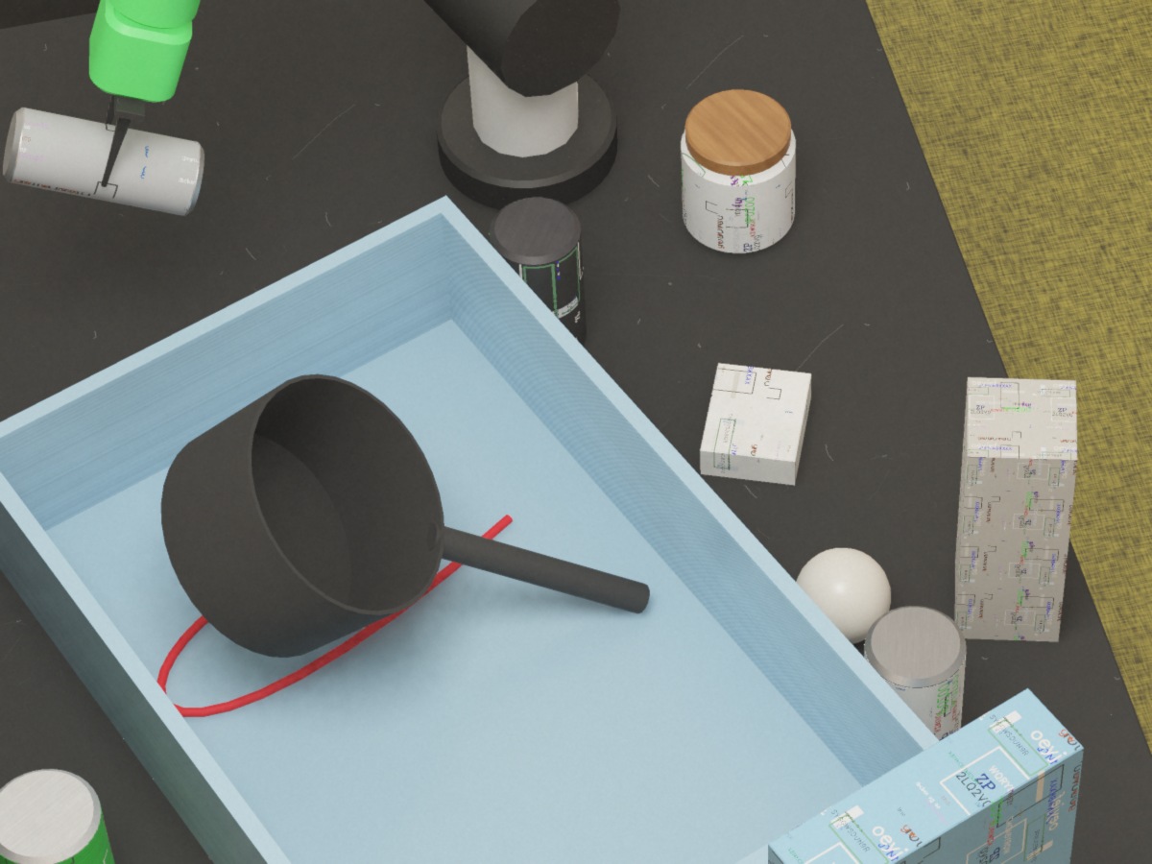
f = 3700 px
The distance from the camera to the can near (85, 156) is 2.57 meters.
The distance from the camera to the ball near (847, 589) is 2.52 meters.
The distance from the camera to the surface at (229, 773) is 2.51 meters.
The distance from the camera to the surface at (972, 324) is 2.75 meters.
